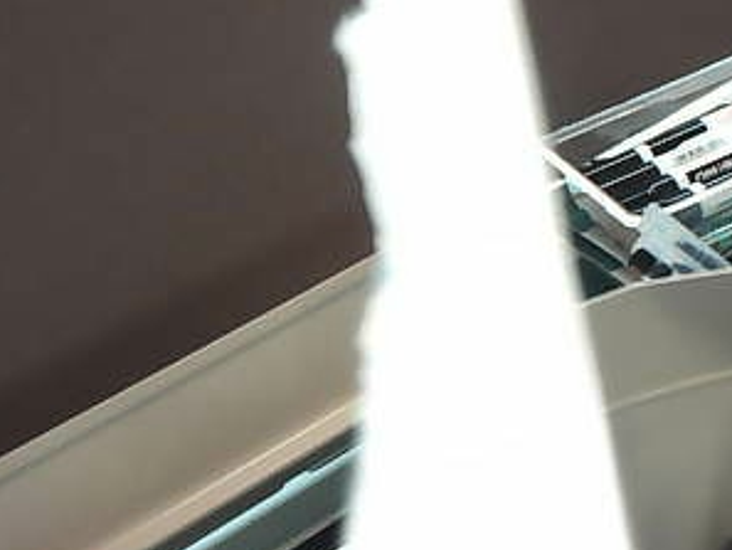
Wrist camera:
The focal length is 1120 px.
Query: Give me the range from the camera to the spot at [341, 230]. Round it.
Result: 54 centimetres.
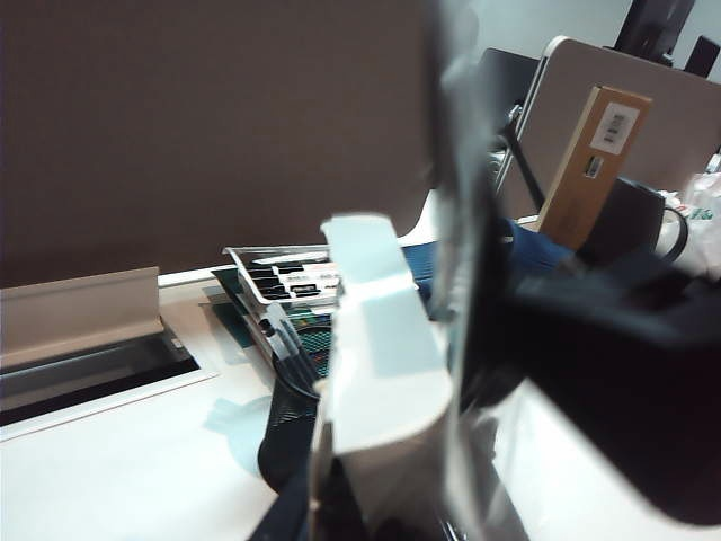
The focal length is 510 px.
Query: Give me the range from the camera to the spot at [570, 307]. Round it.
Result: 15 centimetres.
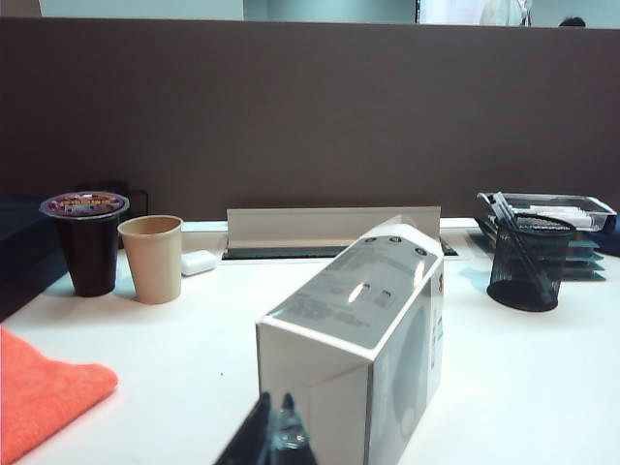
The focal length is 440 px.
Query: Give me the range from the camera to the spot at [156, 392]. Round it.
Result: 39 centimetres.
